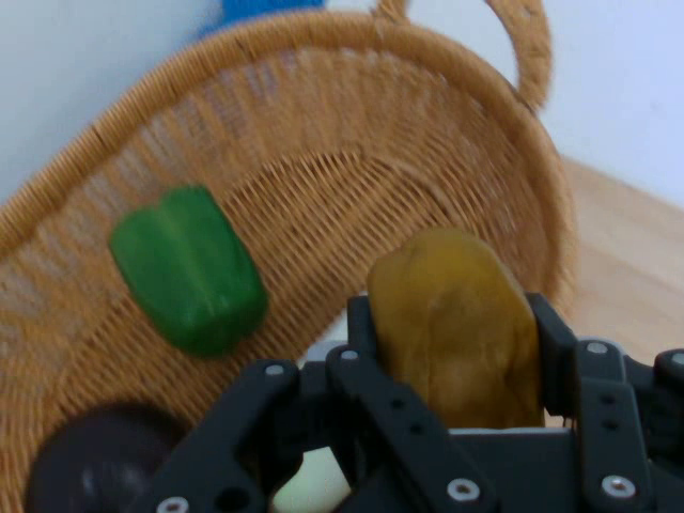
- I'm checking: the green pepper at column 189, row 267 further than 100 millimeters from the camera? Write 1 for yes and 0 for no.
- 1
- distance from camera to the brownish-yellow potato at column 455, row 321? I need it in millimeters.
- Its depth is about 160 millimeters.
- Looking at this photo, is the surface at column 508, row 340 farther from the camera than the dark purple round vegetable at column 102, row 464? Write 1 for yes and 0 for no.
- 0
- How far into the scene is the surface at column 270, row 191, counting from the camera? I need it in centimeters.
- I'd say 38.7 centimeters.
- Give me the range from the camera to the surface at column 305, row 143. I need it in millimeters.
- I'd estimate 396 millimeters.
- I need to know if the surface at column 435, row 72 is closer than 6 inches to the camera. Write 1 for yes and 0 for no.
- 0
